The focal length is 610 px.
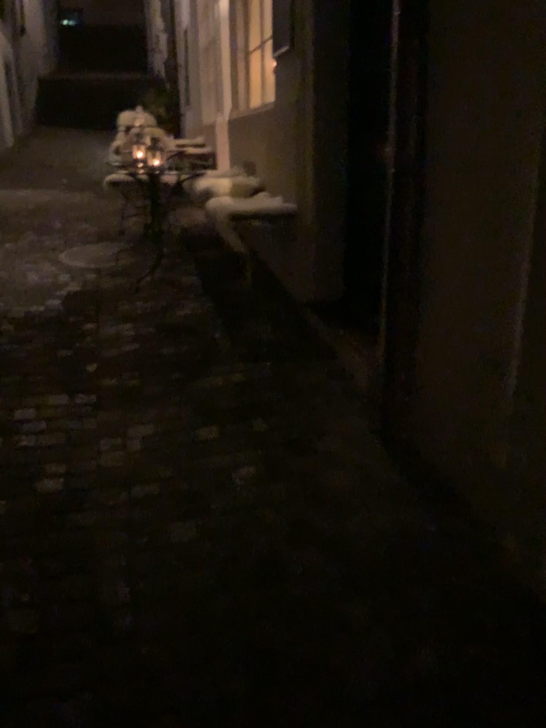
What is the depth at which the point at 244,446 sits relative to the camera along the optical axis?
7.60ft

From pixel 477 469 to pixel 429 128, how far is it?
1.06 meters

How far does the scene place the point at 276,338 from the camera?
3.21 m

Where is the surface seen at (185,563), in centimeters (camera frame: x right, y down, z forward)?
(-25, 60, 178)

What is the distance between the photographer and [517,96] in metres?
1.48

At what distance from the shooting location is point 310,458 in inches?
88.0

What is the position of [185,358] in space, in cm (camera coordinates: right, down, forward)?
(-44, 1, 307)

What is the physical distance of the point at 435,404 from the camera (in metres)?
2.06

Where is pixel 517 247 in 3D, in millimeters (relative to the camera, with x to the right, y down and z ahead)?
(611, -270, 1524)

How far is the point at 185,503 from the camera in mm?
2031

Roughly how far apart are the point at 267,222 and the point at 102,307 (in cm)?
117

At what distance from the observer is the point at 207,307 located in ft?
12.2

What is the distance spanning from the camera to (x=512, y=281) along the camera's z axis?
156 centimetres

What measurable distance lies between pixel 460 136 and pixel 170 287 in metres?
2.66

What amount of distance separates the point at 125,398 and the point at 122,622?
4.11 ft

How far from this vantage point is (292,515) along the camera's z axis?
1.96m

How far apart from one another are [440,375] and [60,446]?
1433 millimetres
